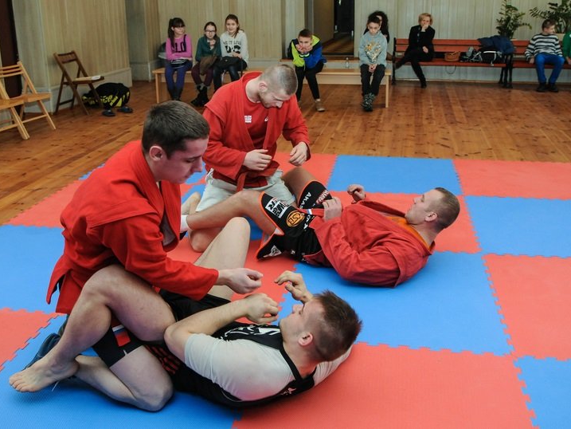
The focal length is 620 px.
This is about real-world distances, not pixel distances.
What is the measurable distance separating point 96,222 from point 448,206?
1.92 m

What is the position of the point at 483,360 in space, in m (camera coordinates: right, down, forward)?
(0.85, 0.62, 2.67)

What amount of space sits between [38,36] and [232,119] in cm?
530

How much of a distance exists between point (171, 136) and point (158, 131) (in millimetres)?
51

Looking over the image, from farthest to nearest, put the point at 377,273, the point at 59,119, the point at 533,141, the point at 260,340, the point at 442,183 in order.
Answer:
the point at 59,119, the point at 533,141, the point at 442,183, the point at 377,273, the point at 260,340

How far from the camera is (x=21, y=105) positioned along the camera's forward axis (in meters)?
7.52

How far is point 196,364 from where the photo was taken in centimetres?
217

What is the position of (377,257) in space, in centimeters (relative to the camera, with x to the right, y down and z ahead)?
(47, 22, 322)

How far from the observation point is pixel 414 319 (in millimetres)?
2990

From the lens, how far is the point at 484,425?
2.28 meters

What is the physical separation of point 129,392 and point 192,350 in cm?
36

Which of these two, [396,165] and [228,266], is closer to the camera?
[228,266]

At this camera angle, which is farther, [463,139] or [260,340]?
[463,139]

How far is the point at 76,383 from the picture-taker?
8.19ft

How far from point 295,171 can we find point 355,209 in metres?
0.84

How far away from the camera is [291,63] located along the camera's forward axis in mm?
11156

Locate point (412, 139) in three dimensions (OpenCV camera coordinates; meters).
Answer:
(1.37, -0.81, 6.74)

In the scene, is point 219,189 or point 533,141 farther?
point 533,141

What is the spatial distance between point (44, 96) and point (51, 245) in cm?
401

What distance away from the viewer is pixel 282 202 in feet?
12.0

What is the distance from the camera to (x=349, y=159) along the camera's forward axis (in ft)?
19.1

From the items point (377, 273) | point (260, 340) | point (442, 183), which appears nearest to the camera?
point (260, 340)

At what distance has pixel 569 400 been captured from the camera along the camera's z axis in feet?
7.90
